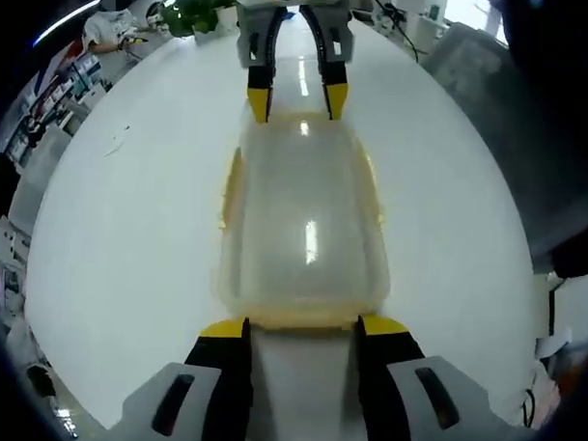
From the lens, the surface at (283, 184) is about 6.3 inches away.
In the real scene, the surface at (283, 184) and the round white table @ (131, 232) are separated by 6.5 inches, point to point.
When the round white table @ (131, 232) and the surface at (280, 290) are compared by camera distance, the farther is the round white table @ (131, 232).
